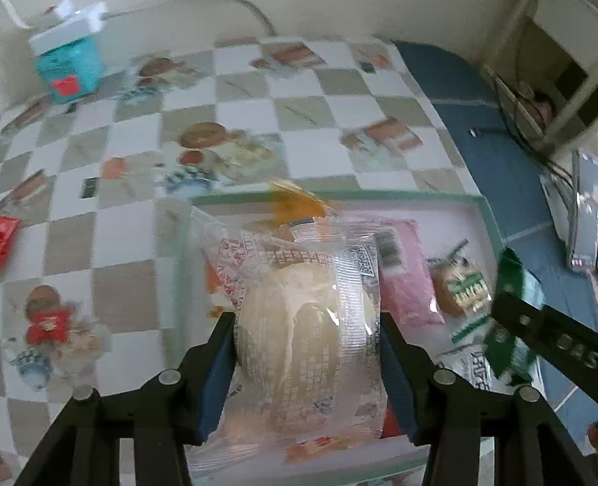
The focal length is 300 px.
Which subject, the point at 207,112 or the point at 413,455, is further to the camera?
the point at 207,112

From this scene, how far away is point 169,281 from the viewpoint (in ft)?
0.776

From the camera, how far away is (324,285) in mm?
112

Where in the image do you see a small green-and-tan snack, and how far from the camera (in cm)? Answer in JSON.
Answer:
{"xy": [460, 285], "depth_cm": 23.7}

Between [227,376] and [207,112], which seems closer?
[227,376]

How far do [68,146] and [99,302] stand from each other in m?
0.210

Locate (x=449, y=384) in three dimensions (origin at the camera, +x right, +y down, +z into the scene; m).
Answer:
(0.041, 0.039, 0.069)

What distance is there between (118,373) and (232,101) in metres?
0.310

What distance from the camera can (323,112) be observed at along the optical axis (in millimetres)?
331

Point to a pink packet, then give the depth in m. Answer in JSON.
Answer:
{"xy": [406, 278], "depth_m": 0.218}

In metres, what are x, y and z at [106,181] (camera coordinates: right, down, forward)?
(-0.202, -0.064, 0.267)

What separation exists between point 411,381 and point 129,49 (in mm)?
515

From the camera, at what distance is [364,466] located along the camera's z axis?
0.618 feet

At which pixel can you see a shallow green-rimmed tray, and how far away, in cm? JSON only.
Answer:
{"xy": [344, 197], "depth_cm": 26.2}

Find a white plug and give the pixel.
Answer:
(59, 11)

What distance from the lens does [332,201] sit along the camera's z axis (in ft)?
0.863

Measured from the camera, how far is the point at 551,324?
0.280 feet

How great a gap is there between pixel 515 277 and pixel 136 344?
281 mm

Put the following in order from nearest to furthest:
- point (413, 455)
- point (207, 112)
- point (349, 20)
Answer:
point (413, 455) → point (207, 112) → point (349, 20)

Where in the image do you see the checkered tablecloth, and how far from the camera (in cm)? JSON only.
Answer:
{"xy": [256, 100], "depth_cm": 33.0}

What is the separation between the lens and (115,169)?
0.274 meters

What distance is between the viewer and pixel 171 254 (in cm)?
24.6

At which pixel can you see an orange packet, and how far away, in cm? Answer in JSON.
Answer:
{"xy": [298, 204], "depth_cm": 23.1}
